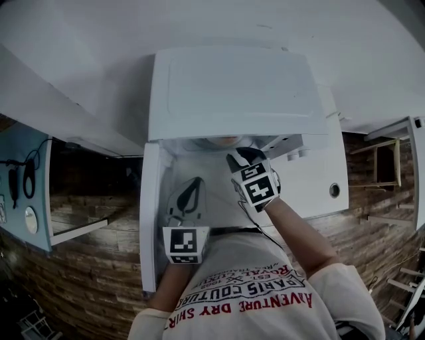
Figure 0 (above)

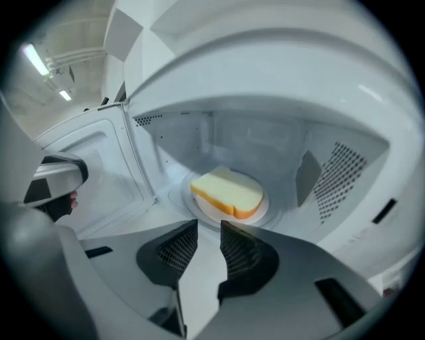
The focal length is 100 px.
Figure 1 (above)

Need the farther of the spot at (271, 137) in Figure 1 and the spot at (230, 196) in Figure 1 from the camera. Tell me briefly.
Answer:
The spot at (271, 137) in Figure 1 is further.
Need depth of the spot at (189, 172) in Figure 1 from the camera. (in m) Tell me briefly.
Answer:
The camera is 0.307 meters from the spot at (189, 172) in Figure 1.
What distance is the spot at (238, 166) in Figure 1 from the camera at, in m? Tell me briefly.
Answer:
Its depth is about 0.333 meters.
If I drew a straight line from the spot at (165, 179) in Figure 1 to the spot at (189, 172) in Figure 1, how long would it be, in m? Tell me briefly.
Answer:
They're about 0.081 meters apart.
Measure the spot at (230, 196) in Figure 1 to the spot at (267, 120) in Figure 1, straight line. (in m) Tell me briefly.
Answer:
About 0.237 meters.
